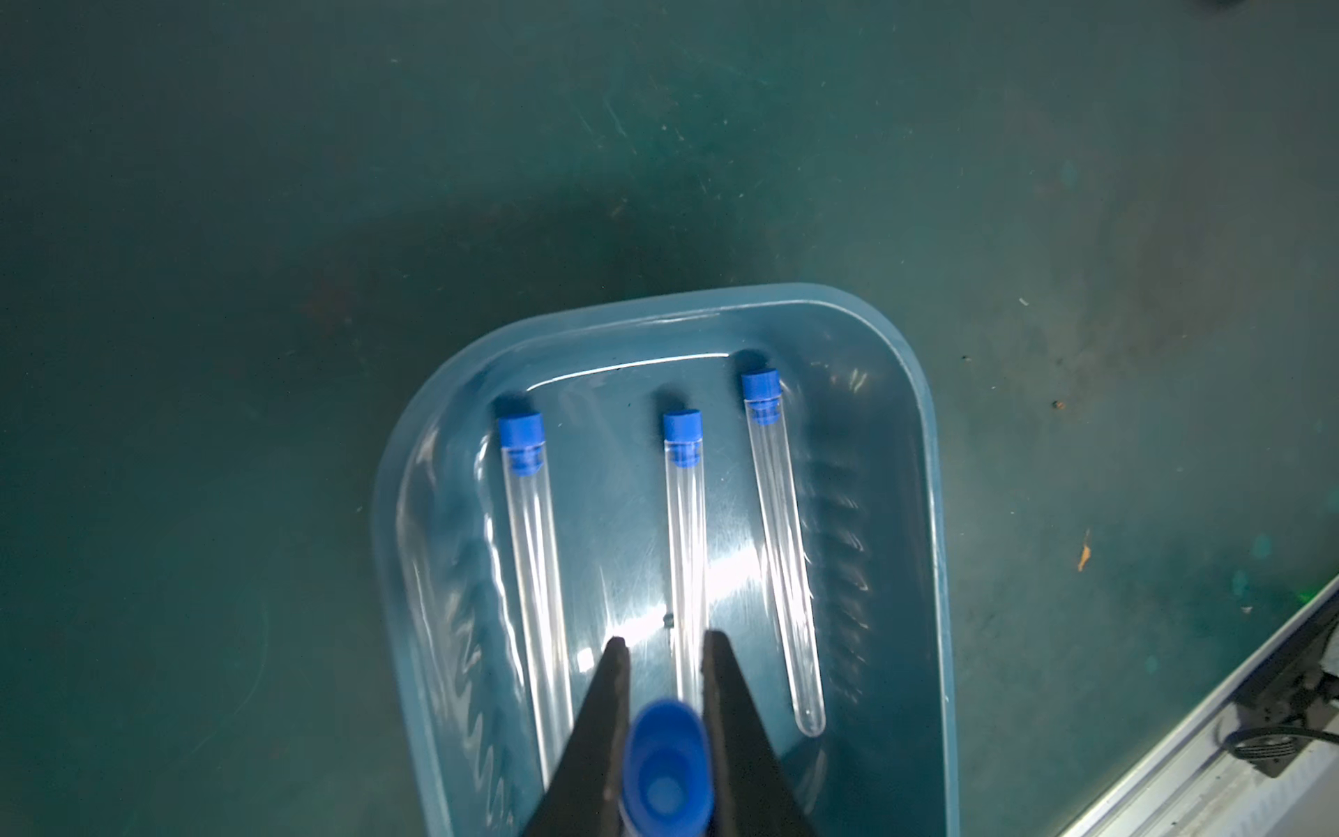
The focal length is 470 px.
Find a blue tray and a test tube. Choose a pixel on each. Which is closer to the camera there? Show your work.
Blue tray: at (611, 364), depth ≈ 18.0 cm
Test tube: at (788, 565), depth ≈ 20.7 cm
Depths: 18.0 < 20.7
Closer to the camera: blue tray
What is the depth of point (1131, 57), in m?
0.241
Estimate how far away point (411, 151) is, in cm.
16.1
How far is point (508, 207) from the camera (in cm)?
17.1
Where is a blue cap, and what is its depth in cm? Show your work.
Location: (518, 428)
Edge pixels: (519, 415), (527, 475)
Size in the image = sqrt((527 - 519)^2 + (475 - 415)^2) = 61 px
True size ≈ 2.1 cm
Depth = focal length * true size / size in the image = 470 * 2.1 / 61 = 16.2 cm
